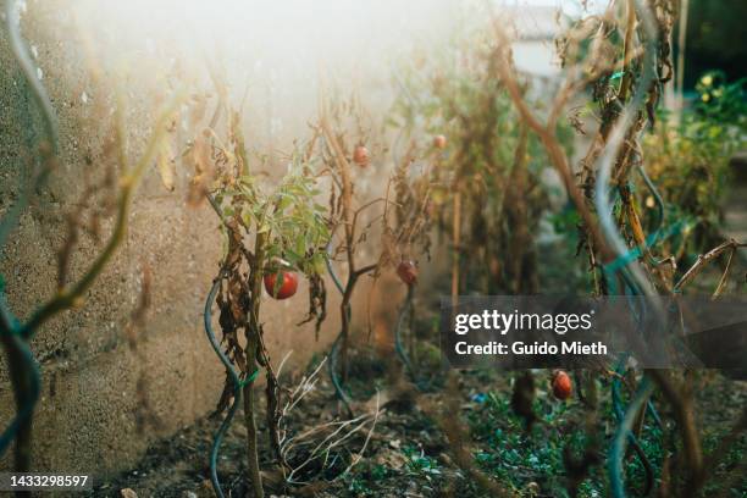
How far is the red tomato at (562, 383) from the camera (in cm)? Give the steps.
Endpoints: (562, 370), (562, 399)
Actual span ≈ 8.1 cm
Span in pixels = 399 - 370 = 29 px
Focal length ≈ 800 px
Depth = focal length · actual span / span in pixels = 800 · 8.1 / 29 = 223.4 cm
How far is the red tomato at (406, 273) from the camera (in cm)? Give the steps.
Endpoints: (407, 260), (407, 285)
Actual span ≈ 7.7 cm
Span in pixels = 285 - 260 = 25 px
Depth = focal length · actual span / span in pixels = 800 · 7.7 / 25 = 246.4 cm
